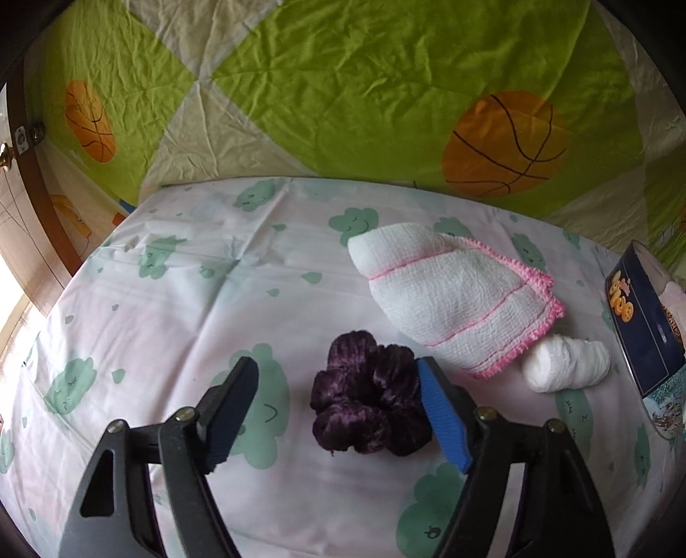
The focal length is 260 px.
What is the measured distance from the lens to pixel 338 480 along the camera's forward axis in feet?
0.321

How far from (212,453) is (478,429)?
0.082 meters

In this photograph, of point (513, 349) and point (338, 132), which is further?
point (338, 132)

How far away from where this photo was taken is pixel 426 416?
103mm

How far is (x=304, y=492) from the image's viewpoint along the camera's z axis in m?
0.093

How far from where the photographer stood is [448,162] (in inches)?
8.98

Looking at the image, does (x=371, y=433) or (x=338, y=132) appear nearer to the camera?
(x=371, y=433)

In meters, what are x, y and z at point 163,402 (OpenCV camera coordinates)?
(-0.097, 0.062, 0.116)

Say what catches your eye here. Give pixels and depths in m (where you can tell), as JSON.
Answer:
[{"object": "white gauze roll", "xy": [566, 363]}, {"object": "dark purple velvet scrunchie", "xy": [369, 397], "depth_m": 0.104}]

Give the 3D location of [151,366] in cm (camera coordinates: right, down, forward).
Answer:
(-11.4, 4.6, 13.0)

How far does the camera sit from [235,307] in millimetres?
162

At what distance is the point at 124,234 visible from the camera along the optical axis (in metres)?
0.226

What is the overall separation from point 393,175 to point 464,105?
112 millimetres

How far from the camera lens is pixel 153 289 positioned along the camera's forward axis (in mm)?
172

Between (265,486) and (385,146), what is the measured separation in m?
0.279

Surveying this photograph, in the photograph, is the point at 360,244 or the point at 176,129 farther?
the point at 176,129

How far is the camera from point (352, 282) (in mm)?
181

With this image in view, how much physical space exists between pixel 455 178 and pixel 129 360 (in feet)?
1.107
